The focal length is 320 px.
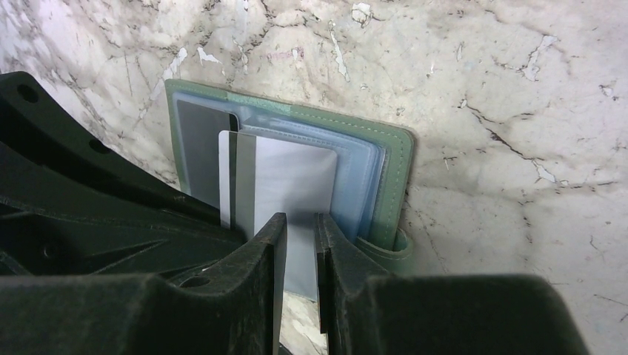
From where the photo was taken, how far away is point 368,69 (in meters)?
0.12

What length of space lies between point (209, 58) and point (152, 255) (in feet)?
0.35

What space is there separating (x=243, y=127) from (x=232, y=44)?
0.04 m

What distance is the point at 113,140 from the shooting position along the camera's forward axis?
29.5 centimetres

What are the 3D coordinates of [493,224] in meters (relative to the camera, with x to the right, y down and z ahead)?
(0.062, 0.016, 0.111)

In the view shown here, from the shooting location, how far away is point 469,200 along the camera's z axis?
0.372 ft

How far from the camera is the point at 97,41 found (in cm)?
25.0

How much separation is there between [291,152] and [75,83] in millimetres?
288

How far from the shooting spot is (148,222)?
0.14 metres

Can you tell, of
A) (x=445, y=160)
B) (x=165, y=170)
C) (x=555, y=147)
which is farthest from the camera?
(x=165, y=170)

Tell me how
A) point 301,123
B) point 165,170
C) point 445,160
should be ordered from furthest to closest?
point 165,170
point 301,123
point 445,160

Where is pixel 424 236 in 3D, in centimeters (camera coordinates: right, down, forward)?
(4.4, 2.3, 12.9)

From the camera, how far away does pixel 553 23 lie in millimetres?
84

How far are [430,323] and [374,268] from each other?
0.174 ft

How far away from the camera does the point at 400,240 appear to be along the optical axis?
5.23 inches

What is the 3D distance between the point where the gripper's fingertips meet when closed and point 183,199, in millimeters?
60

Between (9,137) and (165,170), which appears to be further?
(165,170)

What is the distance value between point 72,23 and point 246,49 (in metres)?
0.21

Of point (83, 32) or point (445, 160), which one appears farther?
point (83, 32)

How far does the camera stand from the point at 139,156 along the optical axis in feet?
0.89

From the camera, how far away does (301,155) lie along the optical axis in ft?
0.47

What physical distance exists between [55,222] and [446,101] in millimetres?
160

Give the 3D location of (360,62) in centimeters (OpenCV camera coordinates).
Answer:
(1.7, -4.5, 12.2)

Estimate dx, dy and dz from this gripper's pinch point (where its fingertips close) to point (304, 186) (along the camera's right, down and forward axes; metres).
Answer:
(0.001, -0.015, -0.001)

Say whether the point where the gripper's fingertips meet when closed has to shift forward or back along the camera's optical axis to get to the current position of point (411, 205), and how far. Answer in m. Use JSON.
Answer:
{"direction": "back", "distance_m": 0.021}

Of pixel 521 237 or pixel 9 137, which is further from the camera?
pixel 9 137

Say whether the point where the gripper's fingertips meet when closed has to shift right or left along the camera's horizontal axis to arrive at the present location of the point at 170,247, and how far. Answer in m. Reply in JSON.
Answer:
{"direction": "left", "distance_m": 0.061}
